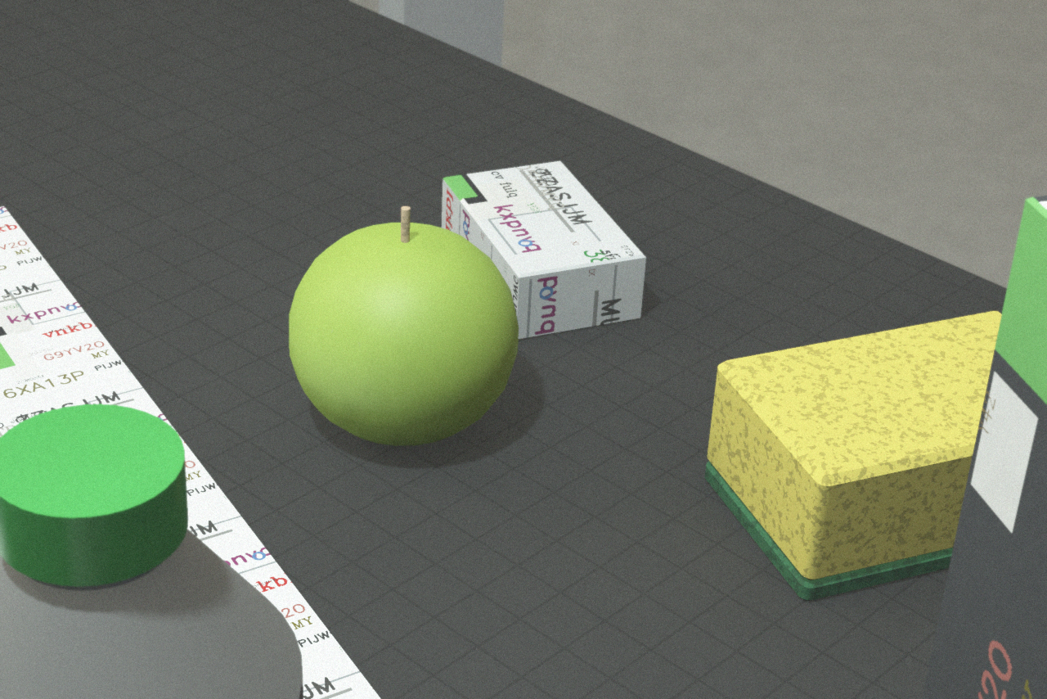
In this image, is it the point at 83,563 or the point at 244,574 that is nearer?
the point at 83,563

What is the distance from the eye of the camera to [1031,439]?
13.03 inches

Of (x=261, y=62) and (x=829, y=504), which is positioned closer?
(x=829, y=504)

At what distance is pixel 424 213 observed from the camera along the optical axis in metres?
0.678

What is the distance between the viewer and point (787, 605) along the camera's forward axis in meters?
0.507

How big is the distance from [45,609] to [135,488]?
0.024 meters

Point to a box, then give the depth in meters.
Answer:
[548, 246], 0.613 meters

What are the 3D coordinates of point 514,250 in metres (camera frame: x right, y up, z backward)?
(-0.003, 0.031, -0.610)

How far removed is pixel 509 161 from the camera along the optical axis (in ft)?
2.344

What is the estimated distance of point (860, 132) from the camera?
2.546 meters

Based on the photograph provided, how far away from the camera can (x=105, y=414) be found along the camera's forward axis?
1.017 ft

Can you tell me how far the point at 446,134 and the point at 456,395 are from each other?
0.221 m

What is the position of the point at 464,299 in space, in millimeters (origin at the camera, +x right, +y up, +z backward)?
(-16, 13, -529)

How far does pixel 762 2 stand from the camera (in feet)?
9.542

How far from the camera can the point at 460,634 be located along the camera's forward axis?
491mm

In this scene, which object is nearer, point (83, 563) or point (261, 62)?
point (83, 563)

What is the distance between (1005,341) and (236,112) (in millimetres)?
455

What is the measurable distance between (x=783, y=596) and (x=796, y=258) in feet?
0.599
